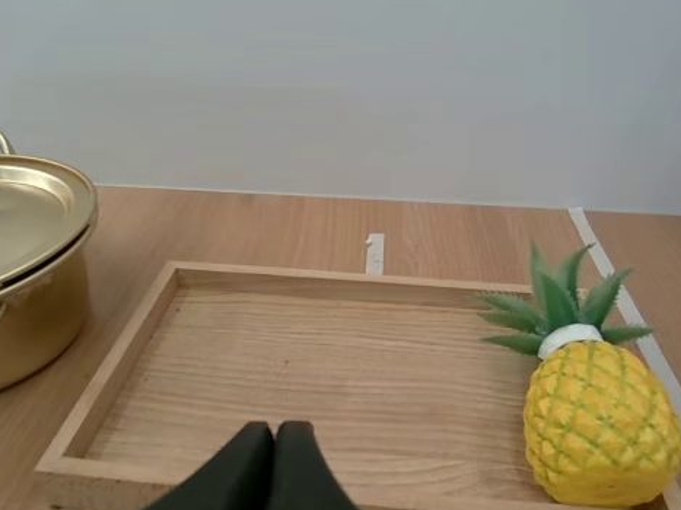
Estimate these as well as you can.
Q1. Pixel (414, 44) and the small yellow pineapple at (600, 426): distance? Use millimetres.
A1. About 307 millimetres.

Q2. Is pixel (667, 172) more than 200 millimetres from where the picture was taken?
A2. Yes.

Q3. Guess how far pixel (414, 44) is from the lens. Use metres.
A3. About 0.417 metres.

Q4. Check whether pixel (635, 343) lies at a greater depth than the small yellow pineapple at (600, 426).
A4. Yes.

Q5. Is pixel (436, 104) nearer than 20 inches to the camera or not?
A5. Yes.

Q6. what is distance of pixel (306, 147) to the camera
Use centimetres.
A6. About 46.8 centimetres.

